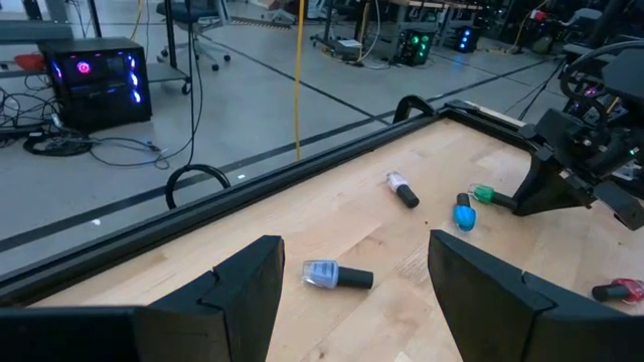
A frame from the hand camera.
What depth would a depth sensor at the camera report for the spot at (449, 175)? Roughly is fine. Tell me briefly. 0.5 meters, roughly.
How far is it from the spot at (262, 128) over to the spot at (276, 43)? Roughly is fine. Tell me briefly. Close to 2.6 meters.
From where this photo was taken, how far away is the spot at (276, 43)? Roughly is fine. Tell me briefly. Estimated at 4.5 meters.
